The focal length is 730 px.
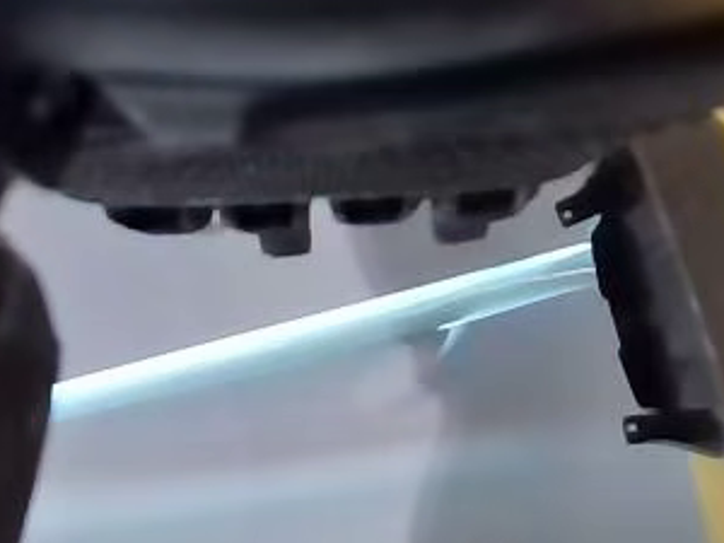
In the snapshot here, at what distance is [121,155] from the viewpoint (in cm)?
6.1

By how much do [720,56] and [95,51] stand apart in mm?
42

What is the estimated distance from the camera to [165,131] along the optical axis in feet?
0.197

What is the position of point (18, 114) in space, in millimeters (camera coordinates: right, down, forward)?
(-27, -12, 55)

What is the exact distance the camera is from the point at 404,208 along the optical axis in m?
0.090

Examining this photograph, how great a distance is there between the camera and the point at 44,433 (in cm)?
6.4

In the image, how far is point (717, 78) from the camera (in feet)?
0.179

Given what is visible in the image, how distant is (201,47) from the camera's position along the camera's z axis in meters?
0.054

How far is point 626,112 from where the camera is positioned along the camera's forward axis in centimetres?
5.8

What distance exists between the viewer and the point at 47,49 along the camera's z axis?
0.171ft

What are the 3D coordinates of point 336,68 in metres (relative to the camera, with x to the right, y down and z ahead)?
(-0.002, -0.015, 0.057)

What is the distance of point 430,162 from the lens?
6.8 cm

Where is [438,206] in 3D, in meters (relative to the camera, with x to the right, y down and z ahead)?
(0.008, -0.007, 0.083)
